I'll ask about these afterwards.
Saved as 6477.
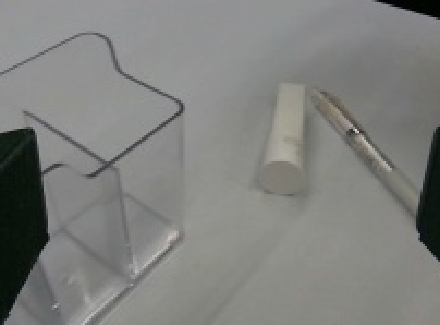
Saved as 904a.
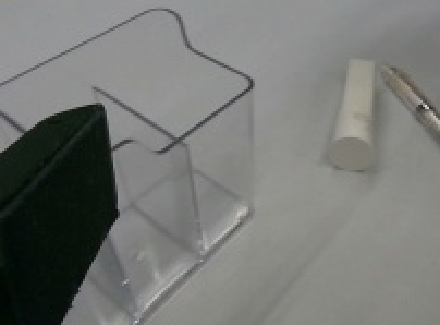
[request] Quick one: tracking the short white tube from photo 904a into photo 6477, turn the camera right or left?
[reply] left
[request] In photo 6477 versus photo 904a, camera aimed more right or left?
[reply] right
